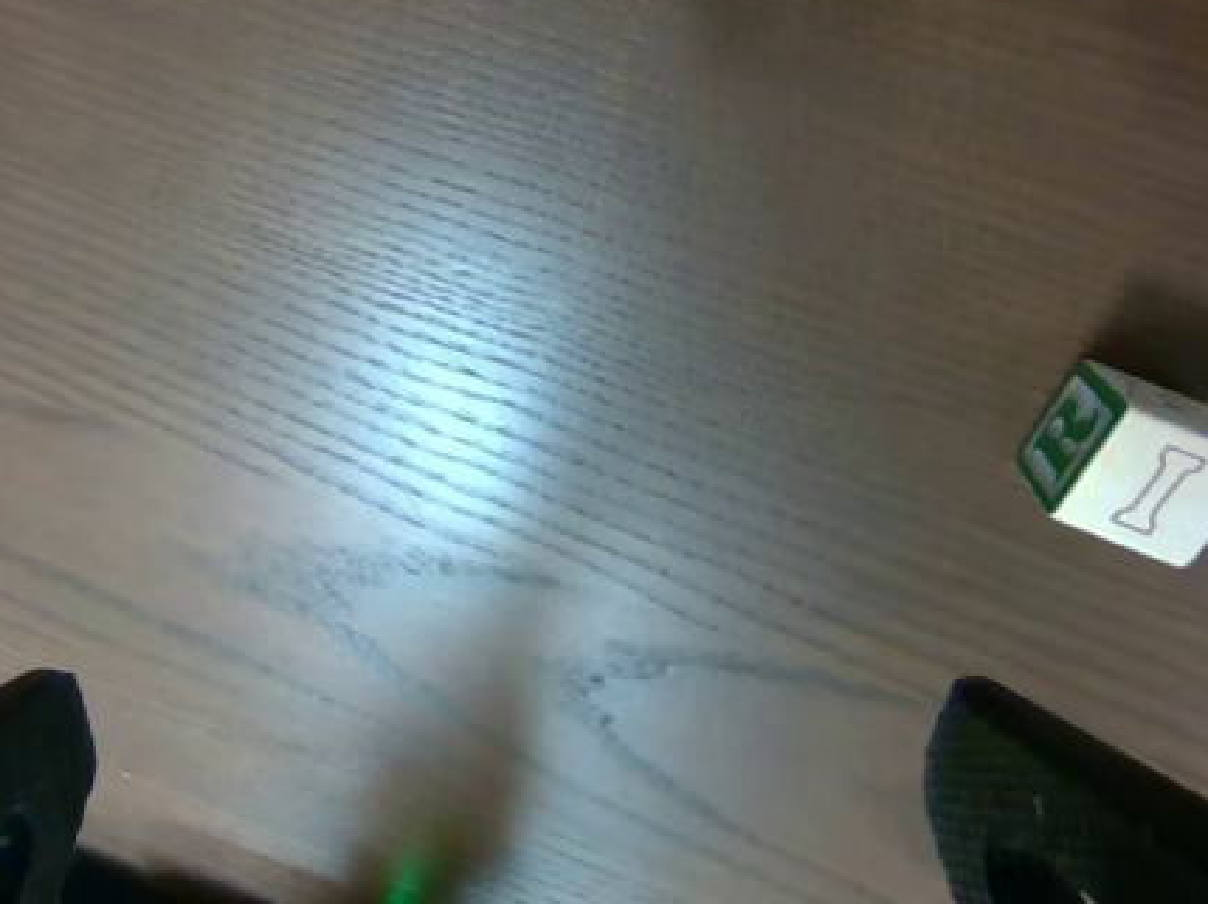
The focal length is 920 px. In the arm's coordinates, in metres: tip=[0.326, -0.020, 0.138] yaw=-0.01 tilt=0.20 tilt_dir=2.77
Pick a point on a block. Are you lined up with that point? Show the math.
Block: pixel (1141, 468)
Spot straight below the gripper: (609, 313)
Error right in the picture ≈ 0.114 m
Error up in the picture ≈ -0.017 m
Picture right, in the arm's axes = (cos(yaw), sin(yaw)) = (cos(-0.01), sin(-0.01)) = (1.000, -0.010)
Picture up, in the arm's axes = (-sin(yaw), cos(yaw)) = (0.010, 1.000)
Move = error right · picture right + error up · picture up = 0.114 · (1.000, -0.010) + (-0.017) · (0.010, 1.000) = (0.114, -0.018) m
Target = tip + move = (0.326, -0.020) + (0.114, -0.018) = (0.440, -0.038) m
Distance to move = √(0.114² + (-0.018)²) = 0.115 m
Lined up (within 0.02 m)? 0.115 ≥ 0.02, so no
